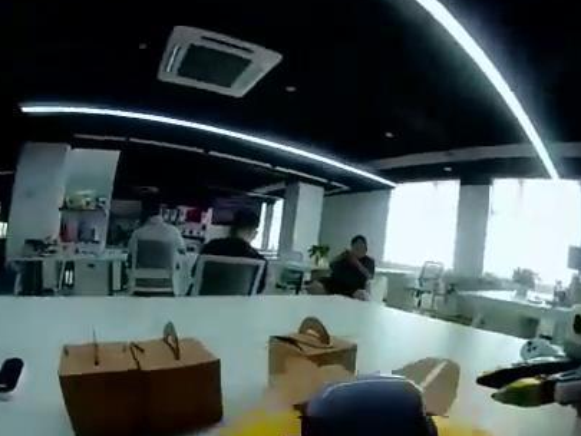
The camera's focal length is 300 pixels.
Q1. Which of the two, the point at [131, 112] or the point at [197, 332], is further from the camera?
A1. point at [131, 112]

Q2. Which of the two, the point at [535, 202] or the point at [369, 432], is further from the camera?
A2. point at [535, 202]

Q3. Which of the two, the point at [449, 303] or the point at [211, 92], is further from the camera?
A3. point at [449, 303]

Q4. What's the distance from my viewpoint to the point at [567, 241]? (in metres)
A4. 2.75

